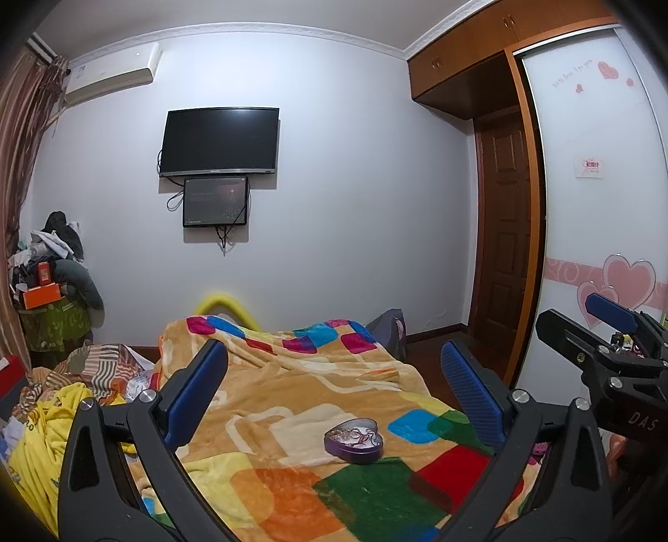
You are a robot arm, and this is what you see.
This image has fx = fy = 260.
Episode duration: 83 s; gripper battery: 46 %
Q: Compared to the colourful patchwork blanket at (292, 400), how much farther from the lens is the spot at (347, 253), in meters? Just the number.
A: 1.24
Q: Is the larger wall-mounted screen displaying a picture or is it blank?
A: The larger screen is blank and dark.
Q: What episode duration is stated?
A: 83 s
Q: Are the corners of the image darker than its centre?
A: Yes, the corners of the image are noticeably darkened.
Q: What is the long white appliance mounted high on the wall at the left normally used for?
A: It is an air conditioner, which is normally used for cooling or heating a room.
